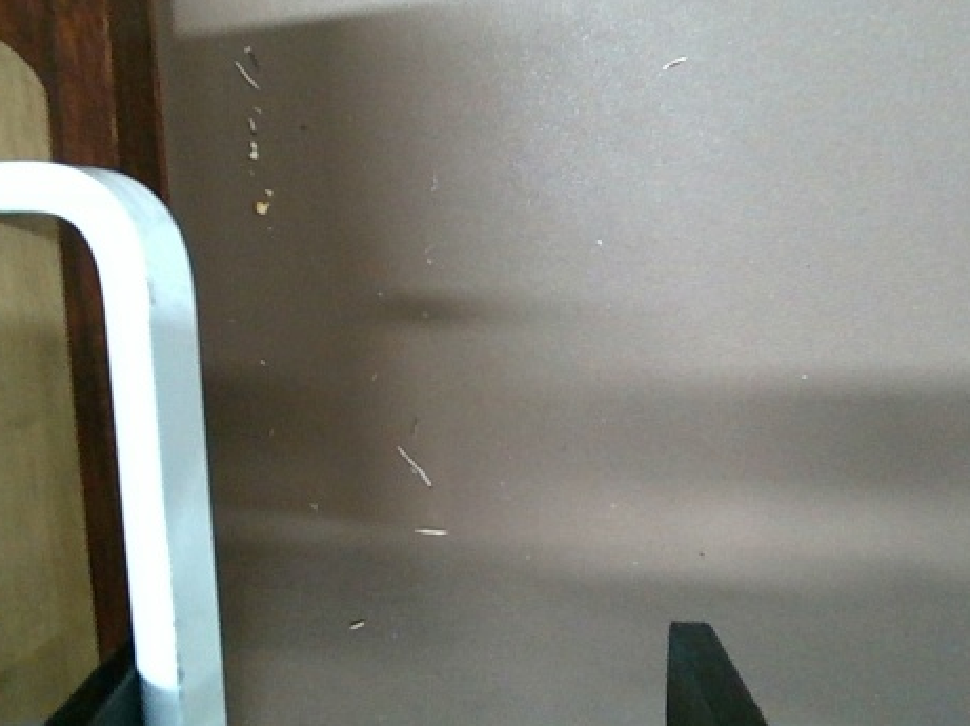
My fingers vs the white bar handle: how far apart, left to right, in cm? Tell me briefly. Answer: For the white bar handle: 4.0 centimeters left.
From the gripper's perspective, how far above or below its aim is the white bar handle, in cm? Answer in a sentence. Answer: Moving 8.0 centimeters up aligns it.
